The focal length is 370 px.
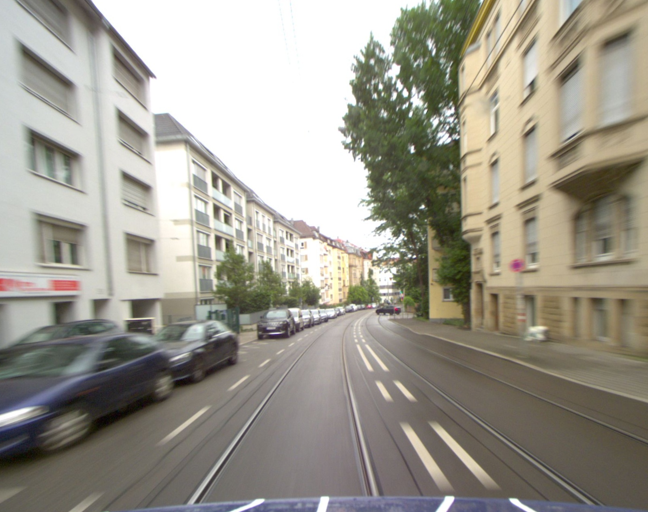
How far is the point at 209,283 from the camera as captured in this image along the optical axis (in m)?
31.8

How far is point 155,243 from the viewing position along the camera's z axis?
20709 millimetres

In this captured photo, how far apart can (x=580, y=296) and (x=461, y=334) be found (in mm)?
8660

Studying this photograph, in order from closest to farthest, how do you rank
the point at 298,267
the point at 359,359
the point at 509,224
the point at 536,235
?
the point at 359,359
the point at 536,235
the point at 509,224
the point at 298,267

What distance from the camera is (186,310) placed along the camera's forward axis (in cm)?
2851

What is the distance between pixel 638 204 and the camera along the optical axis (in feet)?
33.1

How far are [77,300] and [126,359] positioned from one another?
10949mm

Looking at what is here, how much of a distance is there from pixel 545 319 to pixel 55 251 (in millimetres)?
19433

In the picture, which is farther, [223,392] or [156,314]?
[156,314]

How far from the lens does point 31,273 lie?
1271cm

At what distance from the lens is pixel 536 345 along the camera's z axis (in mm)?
13786

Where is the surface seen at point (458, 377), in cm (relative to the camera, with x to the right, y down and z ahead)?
(316, 286, 831)

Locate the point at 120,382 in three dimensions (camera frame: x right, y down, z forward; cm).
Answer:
(-313, 194, 544)

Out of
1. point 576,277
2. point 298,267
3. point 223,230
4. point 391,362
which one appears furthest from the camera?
point 298,267

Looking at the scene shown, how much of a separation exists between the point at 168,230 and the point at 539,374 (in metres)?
27.1

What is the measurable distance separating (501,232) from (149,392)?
18.0m

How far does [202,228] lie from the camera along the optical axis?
103 ft

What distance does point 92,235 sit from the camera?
638 inches

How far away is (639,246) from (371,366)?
7687 millimetres

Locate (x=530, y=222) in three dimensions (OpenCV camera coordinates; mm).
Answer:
(8847, -1345, 16166)

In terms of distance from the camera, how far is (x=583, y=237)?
12.5 m

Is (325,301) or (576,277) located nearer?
(576,277)

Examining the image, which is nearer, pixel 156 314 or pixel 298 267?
pixel 156 314
